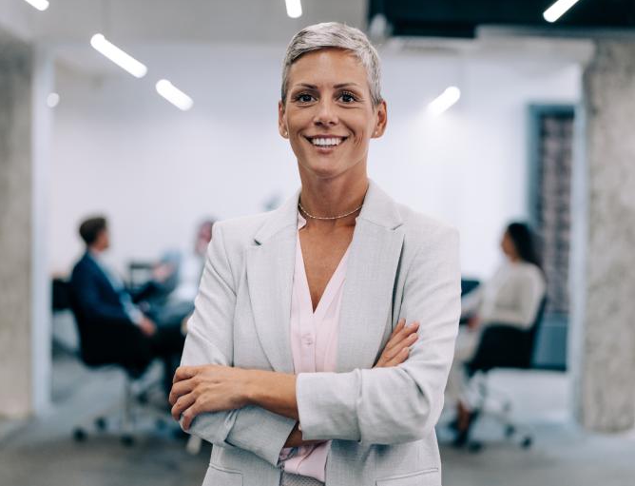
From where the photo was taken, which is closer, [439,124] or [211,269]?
[211,269]

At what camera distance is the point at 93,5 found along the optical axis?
14.7ft

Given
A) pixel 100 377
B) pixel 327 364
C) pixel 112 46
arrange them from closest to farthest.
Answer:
pixel 327 364 < pixel 112 46 < pixel 100 377

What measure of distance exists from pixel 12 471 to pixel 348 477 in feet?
11.6

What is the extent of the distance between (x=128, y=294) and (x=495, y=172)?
445 cm

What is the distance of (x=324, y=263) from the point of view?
1.41 m

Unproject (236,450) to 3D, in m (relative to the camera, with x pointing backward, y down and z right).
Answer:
(-1.34, 0.41, -0.16)

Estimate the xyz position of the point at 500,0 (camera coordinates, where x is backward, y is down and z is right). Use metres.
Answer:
(-3.07, -1.09, 0.82)

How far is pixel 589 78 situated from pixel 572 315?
183 cm

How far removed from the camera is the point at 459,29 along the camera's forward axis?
10.8 feet

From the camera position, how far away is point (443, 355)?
1311 mm

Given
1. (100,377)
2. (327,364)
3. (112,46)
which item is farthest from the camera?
(100,377)

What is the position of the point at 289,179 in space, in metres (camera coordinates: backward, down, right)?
(-8.24, -0.77, -0.34)

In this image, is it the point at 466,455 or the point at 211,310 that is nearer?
the point at 211,310

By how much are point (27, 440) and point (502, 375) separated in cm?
473

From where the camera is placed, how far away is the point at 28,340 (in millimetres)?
5122

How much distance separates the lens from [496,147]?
7.89 meters

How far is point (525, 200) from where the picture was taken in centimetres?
782

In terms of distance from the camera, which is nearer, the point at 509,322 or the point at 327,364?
the point at 327,364

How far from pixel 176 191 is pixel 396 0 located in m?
5.65

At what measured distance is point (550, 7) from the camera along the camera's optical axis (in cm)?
292

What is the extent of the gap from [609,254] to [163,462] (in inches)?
138

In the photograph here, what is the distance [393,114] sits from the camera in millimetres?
7957
